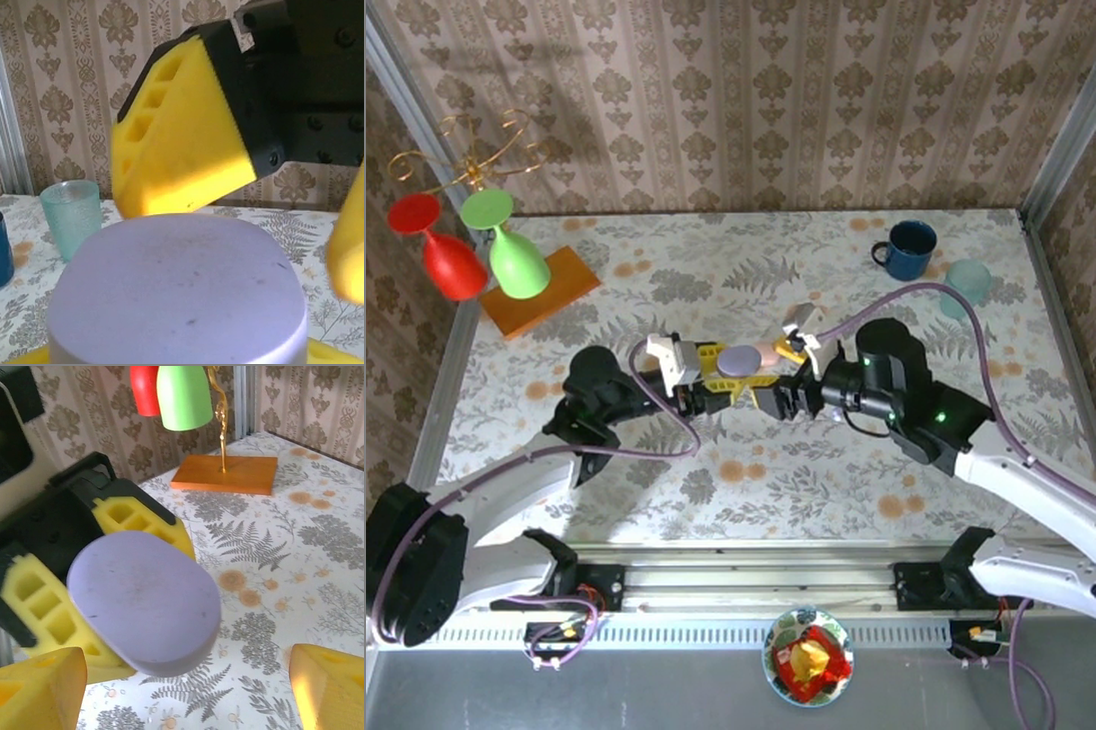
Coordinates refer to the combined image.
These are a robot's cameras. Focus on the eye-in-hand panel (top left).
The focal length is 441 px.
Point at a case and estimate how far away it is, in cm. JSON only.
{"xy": [177, 318], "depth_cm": 5.9}
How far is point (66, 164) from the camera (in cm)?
85.2
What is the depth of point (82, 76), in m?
0.761
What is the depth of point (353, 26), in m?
0.128
